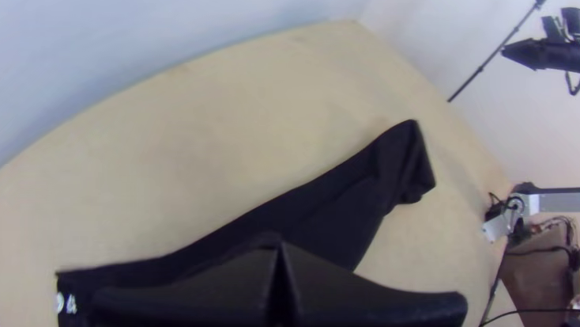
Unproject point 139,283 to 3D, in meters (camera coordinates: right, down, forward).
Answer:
(-0.174, 0.137, 0.258)

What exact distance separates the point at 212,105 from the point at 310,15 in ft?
1.648

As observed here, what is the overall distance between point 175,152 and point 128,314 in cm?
35.8

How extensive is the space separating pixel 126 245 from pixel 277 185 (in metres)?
0.223

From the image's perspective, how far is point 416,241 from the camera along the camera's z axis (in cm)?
41.9

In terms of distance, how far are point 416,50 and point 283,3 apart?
5.215 ft

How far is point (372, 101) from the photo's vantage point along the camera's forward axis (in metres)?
0.568

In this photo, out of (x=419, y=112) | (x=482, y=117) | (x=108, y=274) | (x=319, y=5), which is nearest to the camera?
(x=108, y=274)

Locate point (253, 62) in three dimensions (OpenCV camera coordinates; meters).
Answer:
(-0.072, -0.203, 0.516)

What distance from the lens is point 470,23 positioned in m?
1.362

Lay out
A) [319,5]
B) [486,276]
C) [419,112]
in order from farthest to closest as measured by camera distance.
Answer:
1. [319,5]
2. [419,112]
3. [486,276]

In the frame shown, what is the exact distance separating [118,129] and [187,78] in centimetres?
15.5

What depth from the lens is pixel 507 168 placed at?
1647 millimetres

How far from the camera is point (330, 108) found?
51.1 cm

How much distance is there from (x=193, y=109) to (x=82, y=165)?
19.7cm

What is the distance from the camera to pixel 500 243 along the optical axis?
49.9 cm

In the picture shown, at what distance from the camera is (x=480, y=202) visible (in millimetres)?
538

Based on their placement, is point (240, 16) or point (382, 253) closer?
point (382, 253)

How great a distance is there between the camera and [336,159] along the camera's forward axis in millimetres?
451

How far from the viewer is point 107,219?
0.287 metres

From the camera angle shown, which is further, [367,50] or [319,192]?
[367,50]

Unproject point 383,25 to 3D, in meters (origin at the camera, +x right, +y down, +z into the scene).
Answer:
(0.521, -0.765, 1.312)

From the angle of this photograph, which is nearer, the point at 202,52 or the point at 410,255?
the point at 410,255
